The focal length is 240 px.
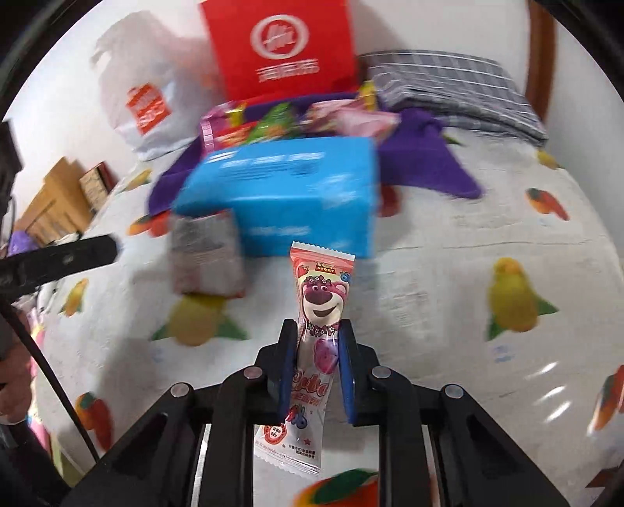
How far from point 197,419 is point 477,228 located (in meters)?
0.232

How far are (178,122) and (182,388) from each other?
45.5cm

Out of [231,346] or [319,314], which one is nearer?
[319,314]

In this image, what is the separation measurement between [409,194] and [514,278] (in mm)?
123

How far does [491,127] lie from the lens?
261 millimetres

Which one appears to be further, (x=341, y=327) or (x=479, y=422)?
(x=341, y=327)

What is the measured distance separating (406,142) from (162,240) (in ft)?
0.994

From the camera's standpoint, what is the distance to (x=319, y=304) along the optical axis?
0.117m

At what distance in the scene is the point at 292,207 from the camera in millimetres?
146

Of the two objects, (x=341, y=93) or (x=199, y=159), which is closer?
(x=199, y=159)

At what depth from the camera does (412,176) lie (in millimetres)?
210

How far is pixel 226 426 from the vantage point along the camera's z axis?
0.169 feet

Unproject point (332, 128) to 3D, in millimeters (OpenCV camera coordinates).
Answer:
(17, -151, 233)

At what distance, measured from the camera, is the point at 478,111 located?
0.243 metres

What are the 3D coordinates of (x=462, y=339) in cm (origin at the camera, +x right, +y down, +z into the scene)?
(9.3, 4.8, 12.9)

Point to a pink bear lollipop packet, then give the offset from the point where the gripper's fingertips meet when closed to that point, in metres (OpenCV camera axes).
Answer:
(321,289), offset (0.001, -0.024, -0.006)

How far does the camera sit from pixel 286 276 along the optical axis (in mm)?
177

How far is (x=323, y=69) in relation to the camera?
0.960ft
